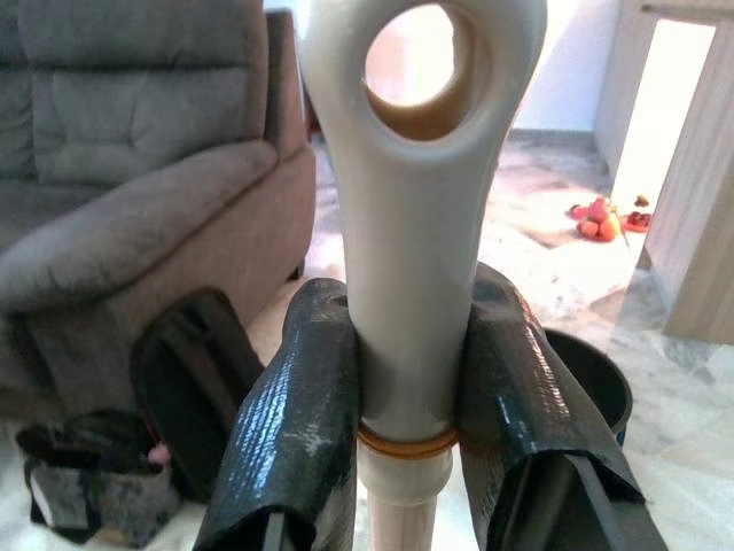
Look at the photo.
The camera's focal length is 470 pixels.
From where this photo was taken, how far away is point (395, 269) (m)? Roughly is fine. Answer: Approximately 0.07 meters.
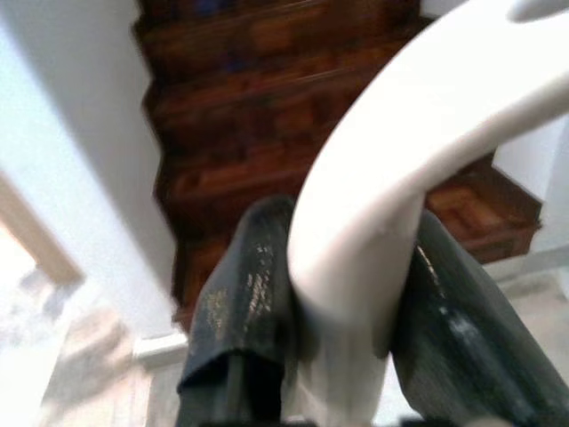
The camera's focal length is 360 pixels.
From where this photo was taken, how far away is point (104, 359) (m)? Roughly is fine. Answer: Approximately 1.00 meters.
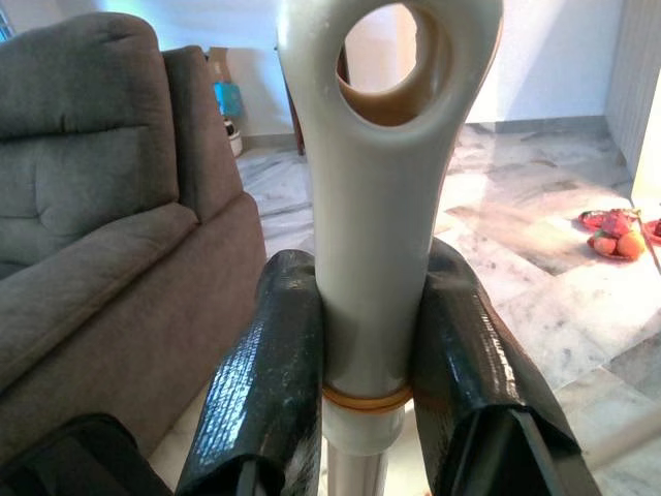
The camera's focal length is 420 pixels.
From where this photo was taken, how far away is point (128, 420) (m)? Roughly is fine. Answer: Approximately 0.79 meters.
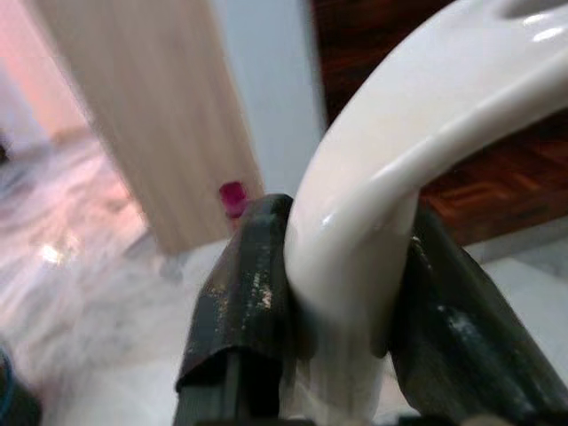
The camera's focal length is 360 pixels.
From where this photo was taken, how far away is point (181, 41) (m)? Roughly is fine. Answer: Approximately 0.92 meters.
